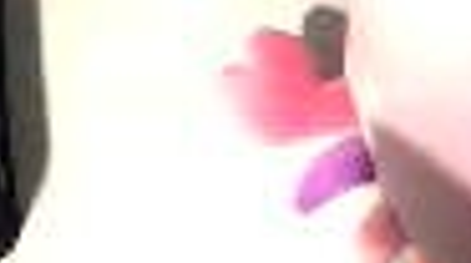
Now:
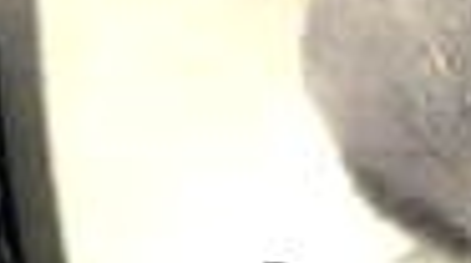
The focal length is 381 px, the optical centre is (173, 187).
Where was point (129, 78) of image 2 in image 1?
out of view
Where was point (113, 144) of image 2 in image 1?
out of view
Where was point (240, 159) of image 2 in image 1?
out of view
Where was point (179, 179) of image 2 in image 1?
out of view
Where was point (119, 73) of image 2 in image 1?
out of view
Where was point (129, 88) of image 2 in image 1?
out of view
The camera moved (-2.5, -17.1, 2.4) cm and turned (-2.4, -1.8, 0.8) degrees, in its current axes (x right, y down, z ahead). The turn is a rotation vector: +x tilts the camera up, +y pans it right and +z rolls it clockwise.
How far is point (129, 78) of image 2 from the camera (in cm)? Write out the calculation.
In image 1: out of view, so can't triangulate
Depth by eye: about 14.3 cm
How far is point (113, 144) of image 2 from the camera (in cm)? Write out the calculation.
In image 1: out of view, so can't triangulate
Depth by eye: about 15.3 cm
